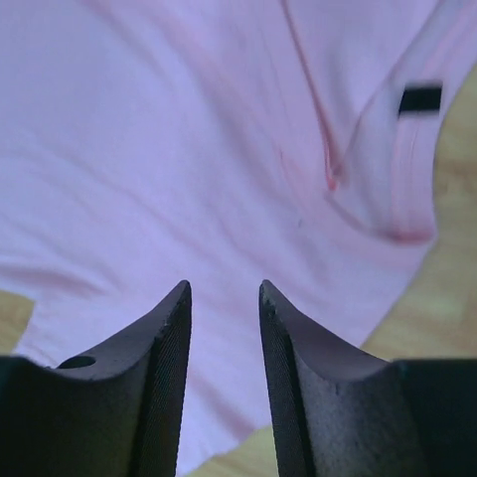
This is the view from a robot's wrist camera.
> If the robot turned its wrist camera as little as possible so that the black tag near <418, 98> ended up dead centre, would it turn right or left?
right
> If I nudge the black tag near <418, 98> horizontally to increase its separation from the gripper, does it move right or left?
right
